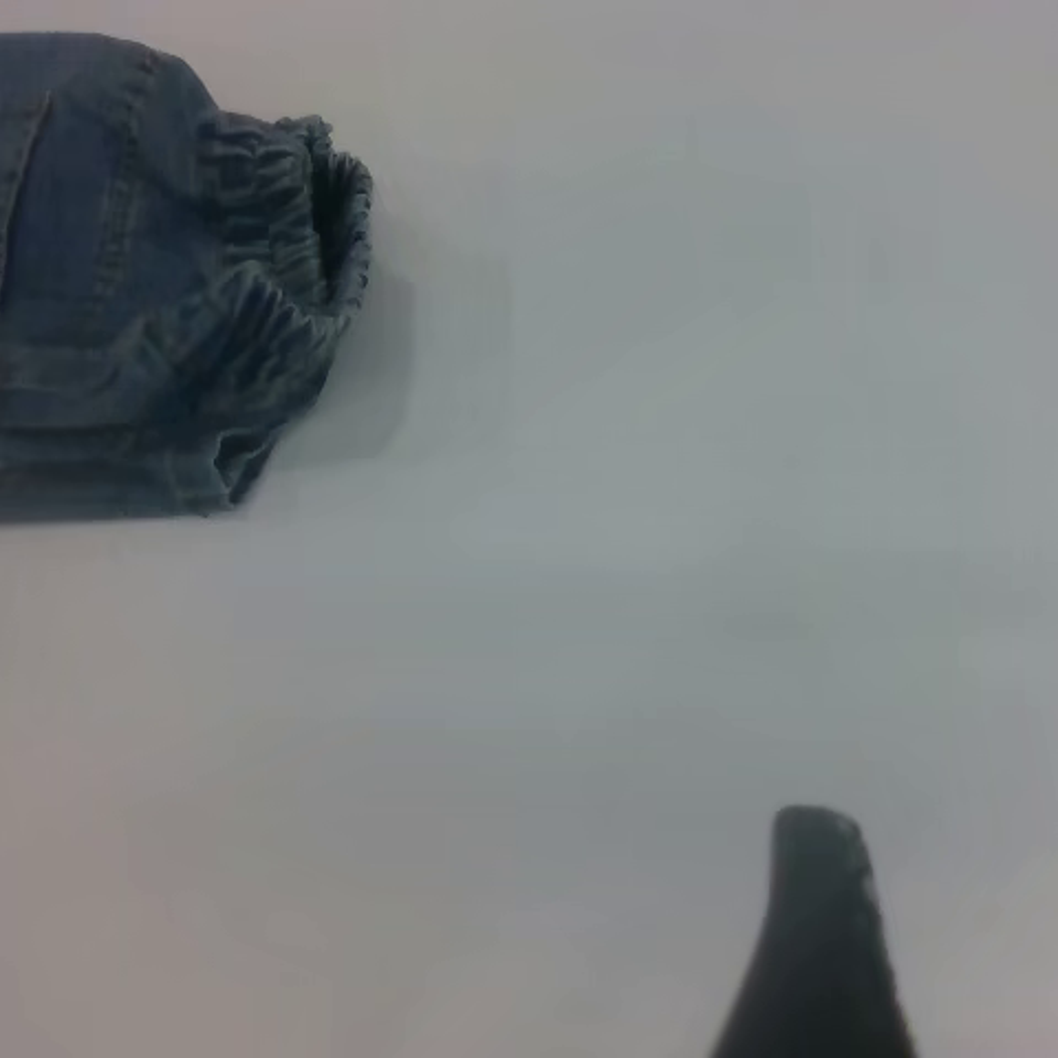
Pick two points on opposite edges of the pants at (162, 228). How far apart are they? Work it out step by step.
Actual size ≈ 18.1 cm
Edges: (162, 54), (162, 514)
Apparent size = 514 - 54 = 460 px
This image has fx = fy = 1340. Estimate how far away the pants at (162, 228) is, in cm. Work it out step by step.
Distance = focal length * actual size / apparent size = 1340 * 18.1 / 460 = 52.7 cm
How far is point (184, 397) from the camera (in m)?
0.468
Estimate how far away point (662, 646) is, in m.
0.466
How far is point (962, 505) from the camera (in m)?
0.497
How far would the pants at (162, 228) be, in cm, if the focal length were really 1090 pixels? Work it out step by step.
Distance = focal length * actual size / apparent size = 1090 * 18.1 / 460 = 42.9 cm
